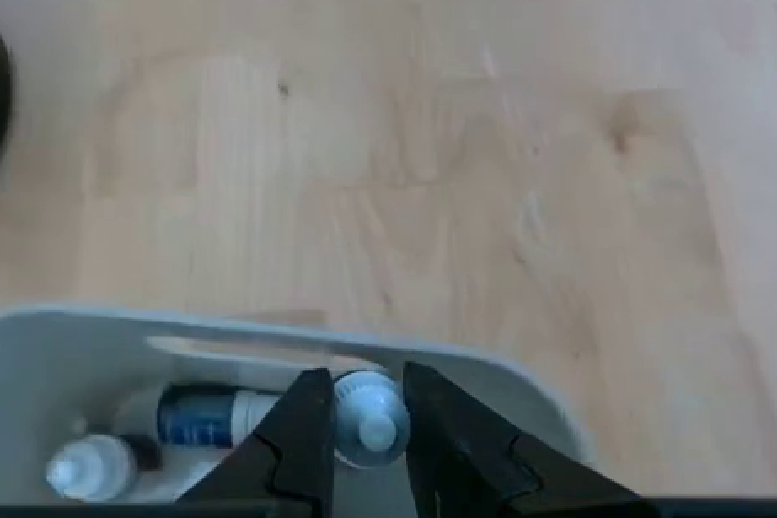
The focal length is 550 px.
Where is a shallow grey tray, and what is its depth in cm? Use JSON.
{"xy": [54, 372], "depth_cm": 14.0}
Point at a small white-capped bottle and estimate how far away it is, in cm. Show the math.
Location: (371, 412)
Edges: (370, 371), (373, 466)
Apparent span = √((373 − 370)² + (466 − 371)²) = 95 px
Actual span ≈ 1.6 cm
Distance from the camera = focal length × actual span / apparent span = 550 × 1.6 / 95 = 9.3 cm
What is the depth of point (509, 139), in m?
0.190
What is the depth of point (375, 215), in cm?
18.7
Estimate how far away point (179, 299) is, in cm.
18.5
